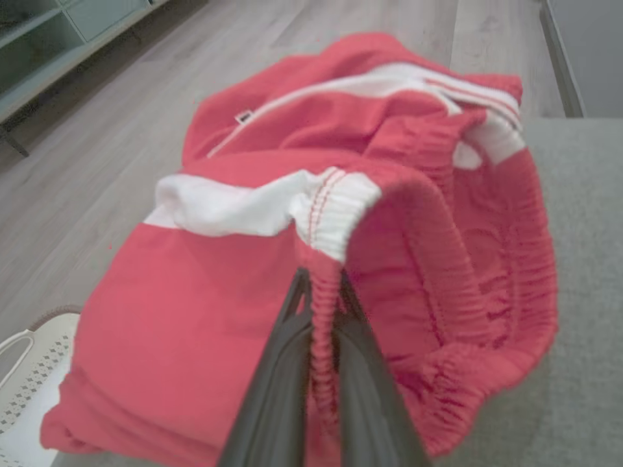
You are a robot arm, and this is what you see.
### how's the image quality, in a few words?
slightly soft and hazy, evenly lit

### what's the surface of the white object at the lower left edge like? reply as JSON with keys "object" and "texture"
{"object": "white object at lower left edge", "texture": "perforated with small holes"}

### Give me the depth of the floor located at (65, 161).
1.250 m, roughly.

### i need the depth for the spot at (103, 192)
The spot at (103, 192) sits about 1.041 m away.

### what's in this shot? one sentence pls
A dark gripper is at a crumpled red and white garment on a grey surface, with a wood-look floor behind it.

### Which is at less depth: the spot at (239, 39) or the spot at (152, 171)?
Going with the spot at (152, 171).

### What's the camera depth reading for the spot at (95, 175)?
About 1.122 m from the camera.

